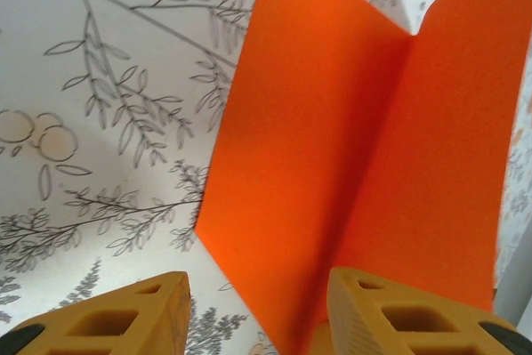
gripper-frame offset to the paper plane seen at (353, 147), in cm?

4.5 cm right, then 0.5 cm up, then 8.0 cm forward

